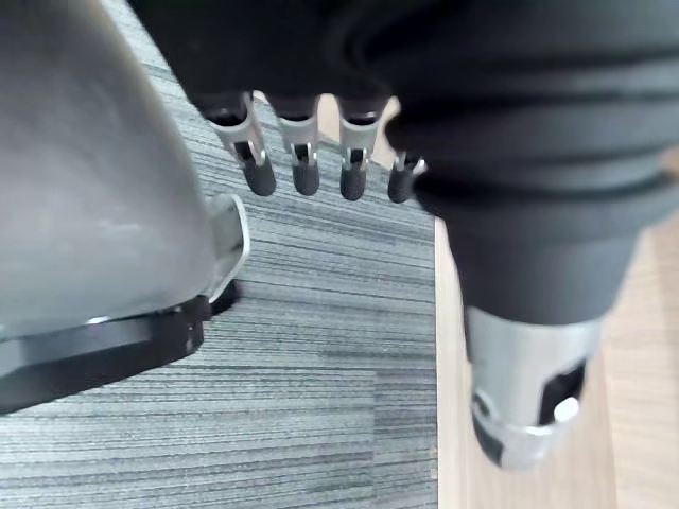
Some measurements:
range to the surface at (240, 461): 39.4 cm
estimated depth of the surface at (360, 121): 10.7 cm
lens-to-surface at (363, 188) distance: 16.2 cm
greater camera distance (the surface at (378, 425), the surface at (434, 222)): the surface at (434, 222)
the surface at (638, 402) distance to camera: 53.8 cm
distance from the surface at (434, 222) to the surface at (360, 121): 51.0 cm
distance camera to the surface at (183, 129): 44.5 cm
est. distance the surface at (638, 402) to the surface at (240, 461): 63.9 cm
